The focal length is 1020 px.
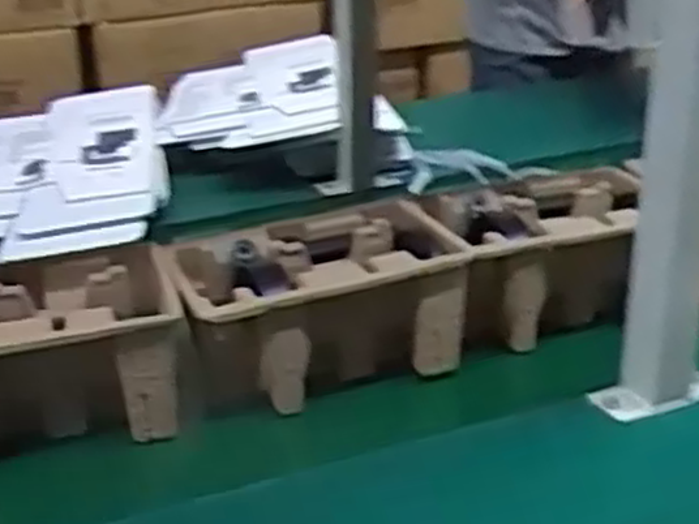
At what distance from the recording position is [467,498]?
0.676m

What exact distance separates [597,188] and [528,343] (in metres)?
0.168

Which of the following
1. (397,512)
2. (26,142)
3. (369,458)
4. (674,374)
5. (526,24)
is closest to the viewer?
(397,512)

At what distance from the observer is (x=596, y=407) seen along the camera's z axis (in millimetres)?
787

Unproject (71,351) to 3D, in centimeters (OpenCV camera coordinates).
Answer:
(-19.6, 6.3, 71.4)

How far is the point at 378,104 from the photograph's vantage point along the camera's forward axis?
4.376 feet

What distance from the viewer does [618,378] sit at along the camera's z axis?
809mm

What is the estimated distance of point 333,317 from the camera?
0.788m

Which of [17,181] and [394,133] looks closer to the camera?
[17,181]

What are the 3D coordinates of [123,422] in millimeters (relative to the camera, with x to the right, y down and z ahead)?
(-172, 123, 773)

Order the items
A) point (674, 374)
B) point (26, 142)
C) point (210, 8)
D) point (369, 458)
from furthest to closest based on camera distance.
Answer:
1. point (210, 8)
2. point (26, 142)
3. point (674, 374)
4. point (369, 458)

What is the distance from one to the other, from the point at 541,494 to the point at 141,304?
1.034 feet

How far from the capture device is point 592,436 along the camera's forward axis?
75.4cm

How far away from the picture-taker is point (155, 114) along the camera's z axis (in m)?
1.402

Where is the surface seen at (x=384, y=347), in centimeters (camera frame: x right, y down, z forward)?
(2.8, 6.9, 83.2)

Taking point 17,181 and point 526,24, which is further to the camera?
point 526,24

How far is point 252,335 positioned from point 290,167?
0.582 meters

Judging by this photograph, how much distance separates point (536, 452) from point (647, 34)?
1102mm

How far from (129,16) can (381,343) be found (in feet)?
4.966

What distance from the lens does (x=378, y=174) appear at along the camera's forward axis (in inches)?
51.09

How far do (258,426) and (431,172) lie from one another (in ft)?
1.931

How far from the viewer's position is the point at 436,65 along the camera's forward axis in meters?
2.590

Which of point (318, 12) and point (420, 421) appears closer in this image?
point (420, 421)
